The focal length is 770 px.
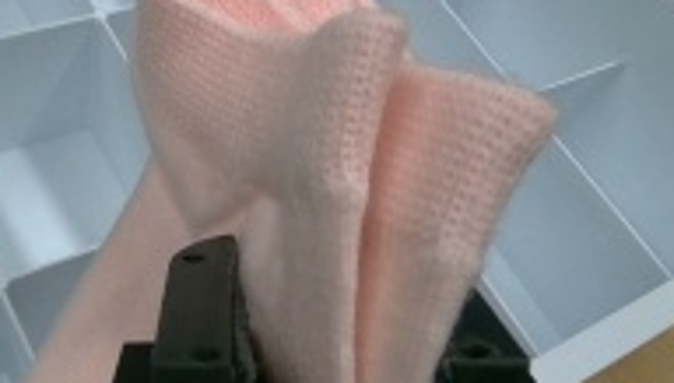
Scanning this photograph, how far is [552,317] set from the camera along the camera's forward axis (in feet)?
0.904

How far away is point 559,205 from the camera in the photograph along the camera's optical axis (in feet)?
0.860

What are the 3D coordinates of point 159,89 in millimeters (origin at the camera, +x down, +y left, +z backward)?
(-13, 24, -101)

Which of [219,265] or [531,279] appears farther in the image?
[531,279]

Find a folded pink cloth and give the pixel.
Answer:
(328, 156)

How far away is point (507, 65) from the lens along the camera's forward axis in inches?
13.00

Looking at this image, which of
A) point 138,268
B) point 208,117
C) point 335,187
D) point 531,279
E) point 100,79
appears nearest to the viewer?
point 335,187

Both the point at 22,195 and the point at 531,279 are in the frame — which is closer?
the point at 22,195

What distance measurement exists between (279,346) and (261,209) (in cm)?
1.8

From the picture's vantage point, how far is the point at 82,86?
0.796ft

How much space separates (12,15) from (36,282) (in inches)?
5.69

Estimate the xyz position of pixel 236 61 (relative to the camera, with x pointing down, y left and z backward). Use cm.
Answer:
(-1.5, 1.2, -8.9)

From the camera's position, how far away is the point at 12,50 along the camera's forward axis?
0.215m

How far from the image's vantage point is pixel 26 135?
24.5 cm

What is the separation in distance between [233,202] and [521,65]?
0.823ft

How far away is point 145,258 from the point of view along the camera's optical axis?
12.2 centimetres

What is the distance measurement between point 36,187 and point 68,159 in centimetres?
1.5

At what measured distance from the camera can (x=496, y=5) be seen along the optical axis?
0.328 m
